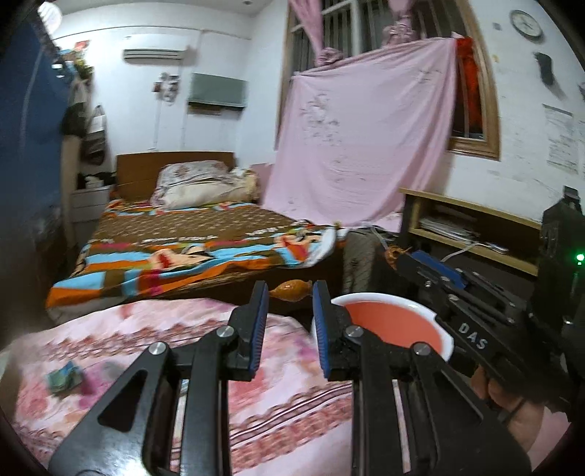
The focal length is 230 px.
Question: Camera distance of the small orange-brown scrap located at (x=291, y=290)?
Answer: 13.2 centimeters

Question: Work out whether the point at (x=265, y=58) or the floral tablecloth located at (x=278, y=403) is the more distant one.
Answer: The point at (x=265, y=58)

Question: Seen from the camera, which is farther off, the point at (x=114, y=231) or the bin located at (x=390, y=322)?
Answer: The point at (x=114, y=231)

